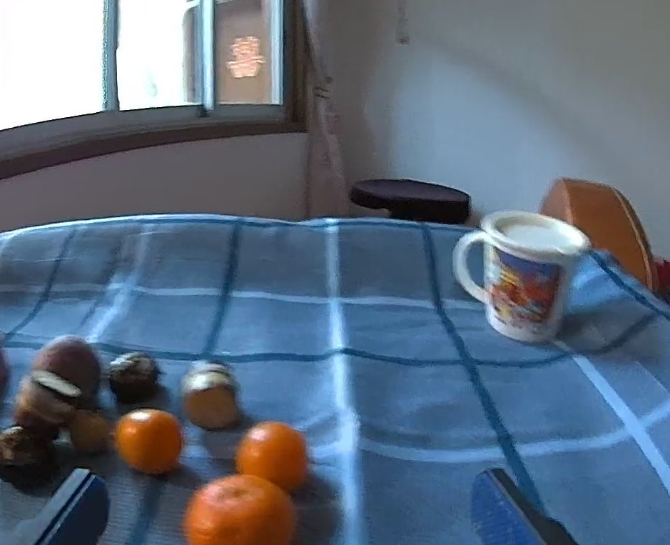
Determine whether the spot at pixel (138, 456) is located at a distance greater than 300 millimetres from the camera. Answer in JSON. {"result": false}
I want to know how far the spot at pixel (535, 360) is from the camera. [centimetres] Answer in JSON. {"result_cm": 33.9}
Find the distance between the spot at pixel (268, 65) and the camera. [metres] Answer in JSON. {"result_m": 2.270}
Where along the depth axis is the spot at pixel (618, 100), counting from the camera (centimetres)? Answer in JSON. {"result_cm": 188.9}
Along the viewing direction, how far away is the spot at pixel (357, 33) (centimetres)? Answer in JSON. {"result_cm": 242.9}
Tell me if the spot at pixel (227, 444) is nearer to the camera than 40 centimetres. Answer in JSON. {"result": true}
